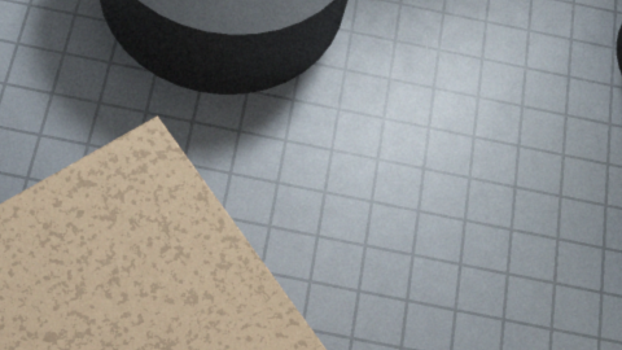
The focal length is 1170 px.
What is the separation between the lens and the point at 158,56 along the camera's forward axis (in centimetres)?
46.8

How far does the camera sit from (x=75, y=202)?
1.285ft

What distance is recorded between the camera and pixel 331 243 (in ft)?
1.517

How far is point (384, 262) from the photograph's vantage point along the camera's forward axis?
46.2cm

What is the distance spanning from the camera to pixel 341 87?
492mm

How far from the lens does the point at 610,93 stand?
0.509 metres

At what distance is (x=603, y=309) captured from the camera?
46.7 centimetres

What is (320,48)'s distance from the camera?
19.16 inches
